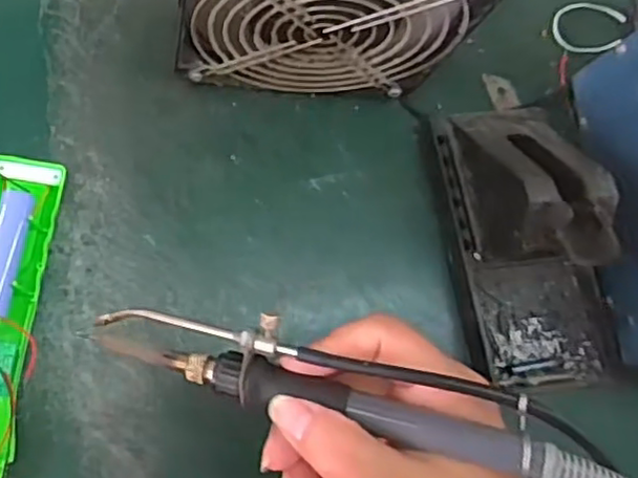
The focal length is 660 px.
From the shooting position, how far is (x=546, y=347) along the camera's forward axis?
0.414 metres

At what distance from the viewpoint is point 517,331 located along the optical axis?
41.3 cm

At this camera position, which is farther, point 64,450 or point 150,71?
point 150,71

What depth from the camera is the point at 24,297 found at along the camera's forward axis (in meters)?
0.330

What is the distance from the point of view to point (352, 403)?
262mm

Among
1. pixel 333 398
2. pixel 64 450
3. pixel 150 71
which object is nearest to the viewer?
pixel 333 398

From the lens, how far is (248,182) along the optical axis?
0.396 metres

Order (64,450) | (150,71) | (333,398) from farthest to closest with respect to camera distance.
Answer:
(150,71) → (64,450) → (333,398)

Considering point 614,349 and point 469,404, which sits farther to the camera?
point 614,349

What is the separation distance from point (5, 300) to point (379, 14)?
0.234m

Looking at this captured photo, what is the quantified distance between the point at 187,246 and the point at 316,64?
128 millimetres

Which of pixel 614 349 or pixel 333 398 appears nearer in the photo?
pixel 333 398

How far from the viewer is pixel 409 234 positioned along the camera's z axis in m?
0.417

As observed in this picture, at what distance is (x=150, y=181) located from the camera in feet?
1.240

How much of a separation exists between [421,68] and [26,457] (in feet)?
0.977

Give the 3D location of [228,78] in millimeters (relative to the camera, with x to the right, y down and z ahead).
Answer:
(-57, -100, 399)

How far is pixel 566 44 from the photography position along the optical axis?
476 mm

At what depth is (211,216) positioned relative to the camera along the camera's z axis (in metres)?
0.385

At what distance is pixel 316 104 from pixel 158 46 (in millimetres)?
106

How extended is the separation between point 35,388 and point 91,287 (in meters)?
0.059

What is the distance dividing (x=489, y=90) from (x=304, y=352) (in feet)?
0.856

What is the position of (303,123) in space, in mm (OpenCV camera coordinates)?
(-12, -73, 413)

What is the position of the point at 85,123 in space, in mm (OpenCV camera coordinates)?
(-140, -69, 373)
